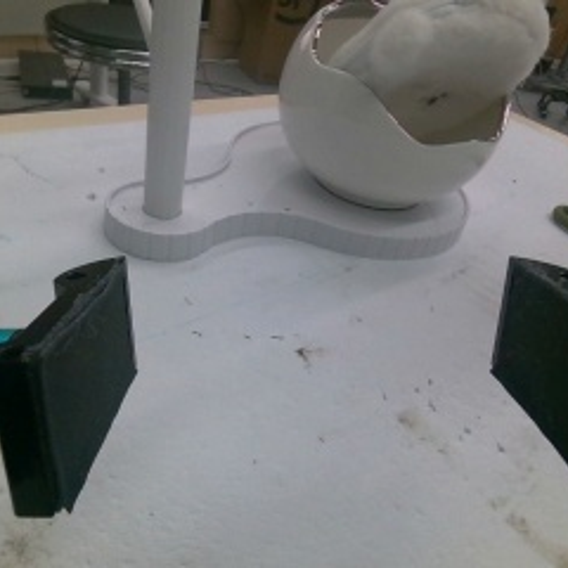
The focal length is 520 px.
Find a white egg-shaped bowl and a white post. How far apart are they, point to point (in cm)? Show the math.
White egg-shaped bowl: pixel (386, 171), depth ~ 28.1 cm
White post: pixel (166, 195), depth ~ 26.0 cm
Offset in the image plane ~ 11.7 cm
Depth offset = 28.1 - 26.0 = 2.1 cm
Straight-line distance = sqrt(offset in the image plane**2 + depth offset**2) = sqrt(11.7**2 + 2.1**2) = 11.9 cm
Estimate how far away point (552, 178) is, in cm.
46.8
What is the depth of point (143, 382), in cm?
19.7
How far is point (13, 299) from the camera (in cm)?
21.8
